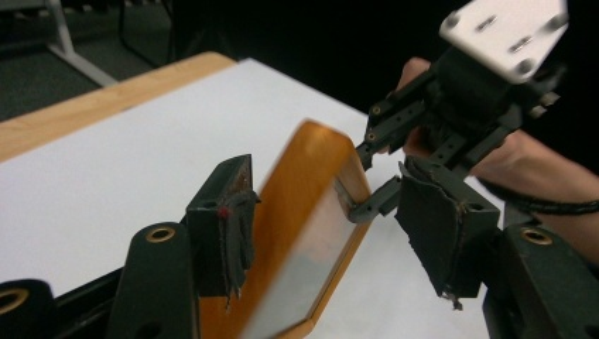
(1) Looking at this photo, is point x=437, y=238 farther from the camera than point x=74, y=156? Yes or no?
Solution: no
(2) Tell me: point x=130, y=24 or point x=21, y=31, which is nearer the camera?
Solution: point x=21, y=31
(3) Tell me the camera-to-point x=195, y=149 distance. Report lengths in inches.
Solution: ~15.2 in
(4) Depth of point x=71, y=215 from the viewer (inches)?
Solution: ~11.2 in
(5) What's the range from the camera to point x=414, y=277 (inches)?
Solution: ~12.7 in
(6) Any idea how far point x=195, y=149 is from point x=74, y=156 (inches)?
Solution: ~5.1 in
